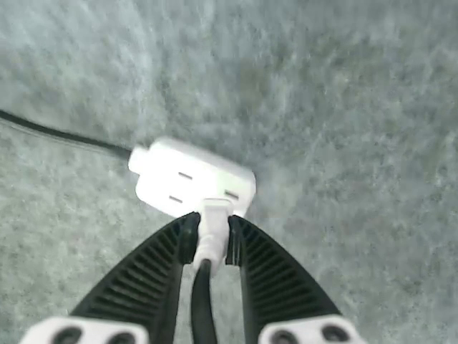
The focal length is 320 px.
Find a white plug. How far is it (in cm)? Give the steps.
Location: (182, 175)
Endpoints: (129, 161), (249, 205)
Apparent size = √((249 - 129)² + (205 - 161)²) = 128 px
True size ≈ 6.1 cm
Distance from the camera = focal length × true size / apparent size = 320 × 6.1 / 128 = 15.2 cm
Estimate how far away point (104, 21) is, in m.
0.139
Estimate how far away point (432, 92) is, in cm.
14.3
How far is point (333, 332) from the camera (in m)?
0.073
